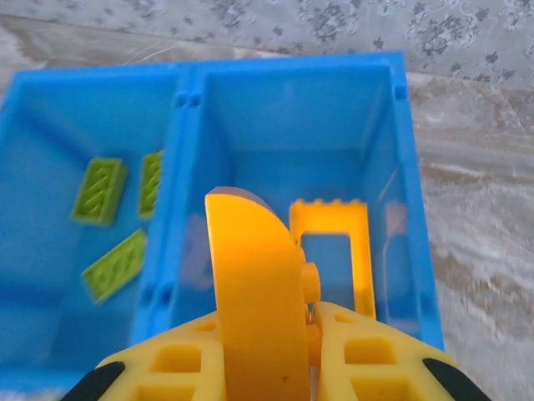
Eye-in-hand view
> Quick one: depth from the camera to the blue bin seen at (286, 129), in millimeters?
298
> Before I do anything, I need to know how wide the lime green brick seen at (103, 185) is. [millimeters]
38
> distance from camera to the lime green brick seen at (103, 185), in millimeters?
320
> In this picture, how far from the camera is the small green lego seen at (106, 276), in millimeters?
294
